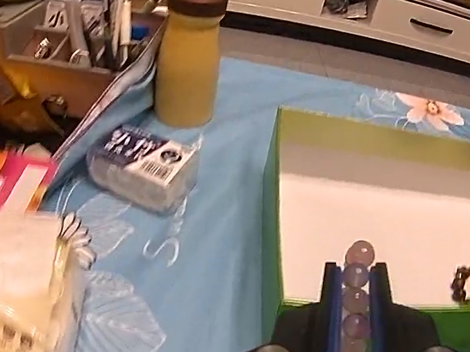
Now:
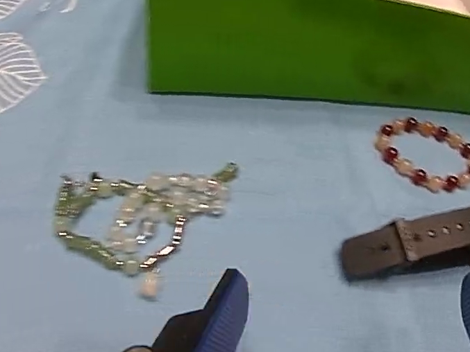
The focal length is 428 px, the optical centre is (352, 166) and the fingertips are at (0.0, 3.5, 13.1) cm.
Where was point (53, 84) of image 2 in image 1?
[174, 345]
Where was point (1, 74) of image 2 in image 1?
[121, 329]
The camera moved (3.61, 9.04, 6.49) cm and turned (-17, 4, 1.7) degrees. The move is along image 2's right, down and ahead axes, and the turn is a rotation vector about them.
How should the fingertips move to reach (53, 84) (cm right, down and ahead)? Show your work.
Match in image 1: (174, 345)
Lens distortion: too large to triangulate
Depth: about 18.9 cm
Right of the camera: about -16.4 cm
Down from the camera: about -4.5 cm
Offset = (right, down, depth) - fingertips = (-16.4, -4.5, 18.9) - (0.0, 3.5, 13.1) = (-16.4, -8.0, 5.8) cm
Between the fingers? no
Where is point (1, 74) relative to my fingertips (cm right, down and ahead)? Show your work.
Match in image 1: (121, 329)
Lens distortion: too large to triangulate
Depth: about 17.9 cm
Right of the camera: about -20.2 cm
Down from the camera: about -5.3 cm
Offset = (right, down, depth) - fingertips = (-20.2, -5.3, 17.9) - (0.0, 3.5, 13.1) = (-20.2, -8.8, 4.8) cm
Between the fingers? no
